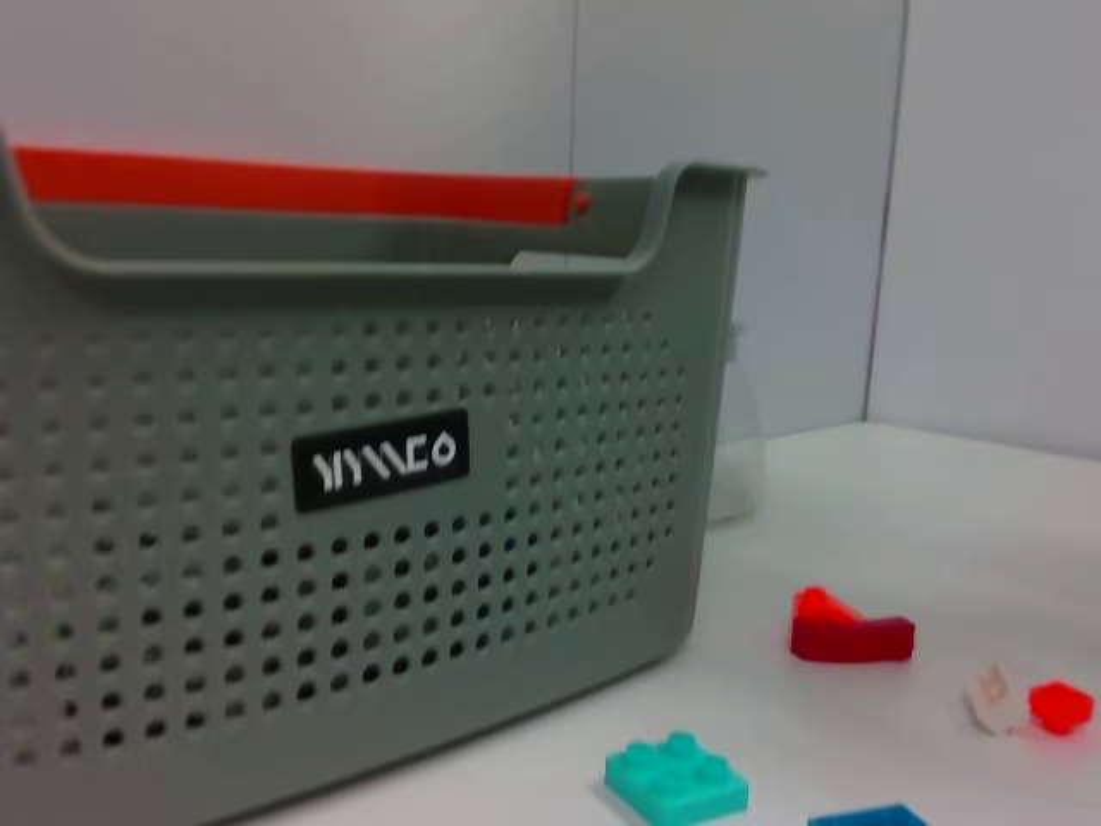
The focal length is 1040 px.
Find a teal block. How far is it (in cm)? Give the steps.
Position in the image: (675, 776)
Edge pixels: (618, 795), (732, 767)
Apparent size = sqrt((732 - 618)**2 + (795 - 767)**2) = 117 px
Physical size ~ 3.5 cm
Depth = focal length * physical size / apparent size = 1040 * 3.5 / 117 = 31.1 cm
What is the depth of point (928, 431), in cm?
93.1
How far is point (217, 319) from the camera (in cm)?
25.9
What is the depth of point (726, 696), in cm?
39.5
